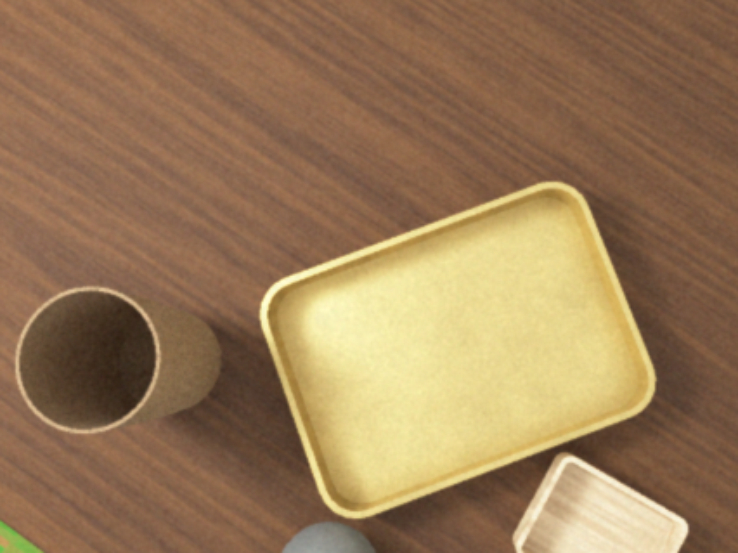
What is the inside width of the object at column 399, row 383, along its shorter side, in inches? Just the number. 5
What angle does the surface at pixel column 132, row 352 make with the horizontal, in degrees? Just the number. 0
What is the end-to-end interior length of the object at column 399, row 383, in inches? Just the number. 7
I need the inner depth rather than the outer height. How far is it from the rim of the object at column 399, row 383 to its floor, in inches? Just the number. 1
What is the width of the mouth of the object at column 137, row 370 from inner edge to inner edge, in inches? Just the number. 2
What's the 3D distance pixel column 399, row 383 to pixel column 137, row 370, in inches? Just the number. 5
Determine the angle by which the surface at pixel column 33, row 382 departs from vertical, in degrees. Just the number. 0
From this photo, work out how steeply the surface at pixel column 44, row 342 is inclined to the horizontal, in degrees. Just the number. 89
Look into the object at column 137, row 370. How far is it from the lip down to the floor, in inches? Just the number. 4
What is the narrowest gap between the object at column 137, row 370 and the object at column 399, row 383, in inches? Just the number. 1
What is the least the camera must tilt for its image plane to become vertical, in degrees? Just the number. 82
